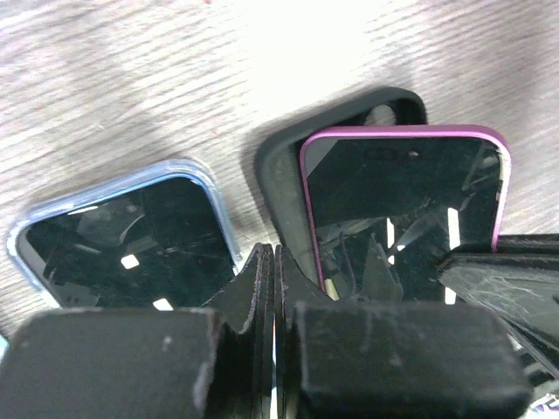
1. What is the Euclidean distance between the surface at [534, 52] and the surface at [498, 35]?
Roughly 2.4 cm.
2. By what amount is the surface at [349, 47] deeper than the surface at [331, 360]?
Roughly 9.8 cm.
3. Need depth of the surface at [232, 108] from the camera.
Roughly 12.9 cm.
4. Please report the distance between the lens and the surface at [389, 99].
Roughly 13.8 cm.
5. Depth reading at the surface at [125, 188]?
Roughly 11.9 cm.
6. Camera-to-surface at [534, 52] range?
Roughly 15.6 cm.
